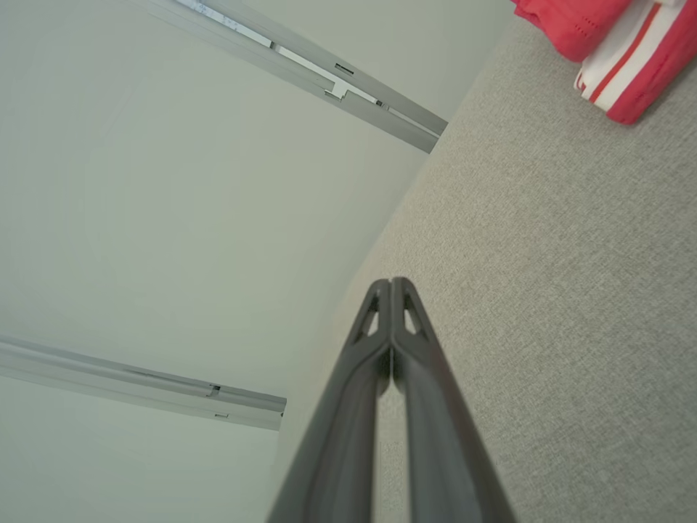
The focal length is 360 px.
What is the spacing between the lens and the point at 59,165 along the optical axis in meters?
0.743

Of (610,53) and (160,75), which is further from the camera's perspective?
(160,75)

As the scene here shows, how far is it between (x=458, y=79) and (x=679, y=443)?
68.8cm

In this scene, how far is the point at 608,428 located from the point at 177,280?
0.949m

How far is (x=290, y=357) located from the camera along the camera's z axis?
112.7 centimetres

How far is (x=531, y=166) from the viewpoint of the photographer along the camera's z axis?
9.20 inches

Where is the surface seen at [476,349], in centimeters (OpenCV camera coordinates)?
(8.4, 5.8, 22.8)

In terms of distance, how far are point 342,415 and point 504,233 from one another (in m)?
0.210

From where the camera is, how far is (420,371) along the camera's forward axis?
0.231 ft

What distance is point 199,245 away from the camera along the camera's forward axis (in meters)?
0.870

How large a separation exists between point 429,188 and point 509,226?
0.540 feet

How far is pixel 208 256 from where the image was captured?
2.907ft

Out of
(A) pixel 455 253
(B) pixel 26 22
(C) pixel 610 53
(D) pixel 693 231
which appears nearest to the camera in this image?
(D) pixel 693 231

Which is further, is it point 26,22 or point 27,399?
point 27,399

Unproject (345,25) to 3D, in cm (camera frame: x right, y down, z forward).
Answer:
(-0.4, -41.4, 61.7)

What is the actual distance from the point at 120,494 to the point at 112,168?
2.705 feet

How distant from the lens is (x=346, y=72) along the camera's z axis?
66.1cm

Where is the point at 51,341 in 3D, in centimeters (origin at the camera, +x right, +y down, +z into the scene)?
(-82.0, 22.2, 103.0)

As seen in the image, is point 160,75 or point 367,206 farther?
point 367,206

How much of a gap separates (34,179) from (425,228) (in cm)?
83.6

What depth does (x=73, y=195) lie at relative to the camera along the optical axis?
0.780 m

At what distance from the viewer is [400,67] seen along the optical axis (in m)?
0.653

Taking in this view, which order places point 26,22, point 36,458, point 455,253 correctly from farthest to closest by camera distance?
1. point 36,458
2. point 26,22
3. point 455,253
